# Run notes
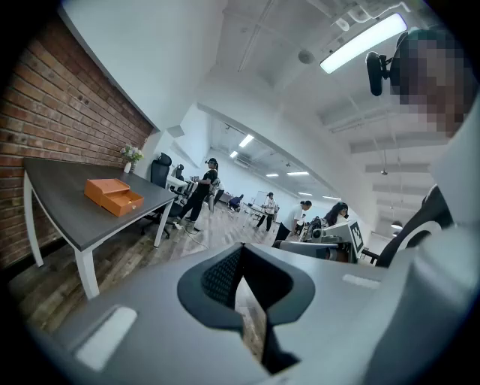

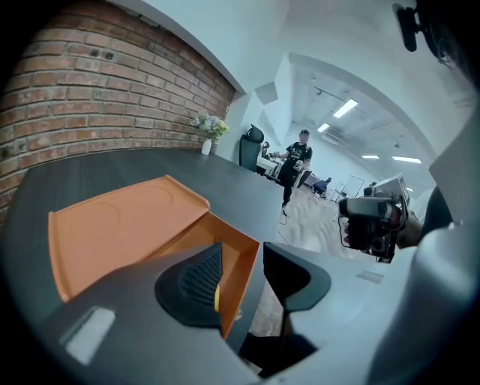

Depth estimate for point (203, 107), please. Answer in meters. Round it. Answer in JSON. {"result_m": 0.7}
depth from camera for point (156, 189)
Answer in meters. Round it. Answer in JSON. {"result_m": 0.2}
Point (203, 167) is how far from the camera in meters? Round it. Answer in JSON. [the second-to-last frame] {"result_m": 5.4}
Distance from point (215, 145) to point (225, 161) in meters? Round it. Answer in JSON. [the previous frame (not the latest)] {"result_m": 1.0}
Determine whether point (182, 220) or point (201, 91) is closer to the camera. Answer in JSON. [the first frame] {"result": "point (201, 91)"}
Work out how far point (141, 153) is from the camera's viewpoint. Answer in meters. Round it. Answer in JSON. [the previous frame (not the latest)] {"result_m": 1.0}
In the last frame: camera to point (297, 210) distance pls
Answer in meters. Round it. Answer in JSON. {"result_m": 2.5}
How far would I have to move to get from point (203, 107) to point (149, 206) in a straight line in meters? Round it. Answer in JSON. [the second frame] {"result_m": 0.9}
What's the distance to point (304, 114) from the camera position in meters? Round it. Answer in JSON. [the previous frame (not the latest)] {"result_m": 2.0}
